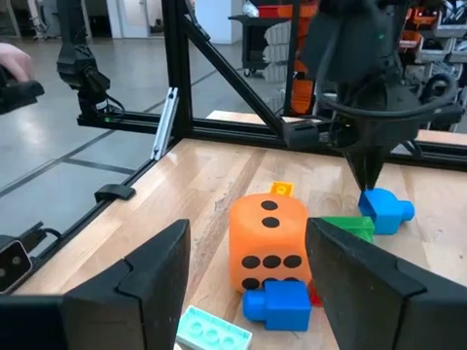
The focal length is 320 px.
the blue block at (385, 208) left/right from fingers: right: 0.196 m
left/right shift for the die at (269, 238): right: 0.036 m
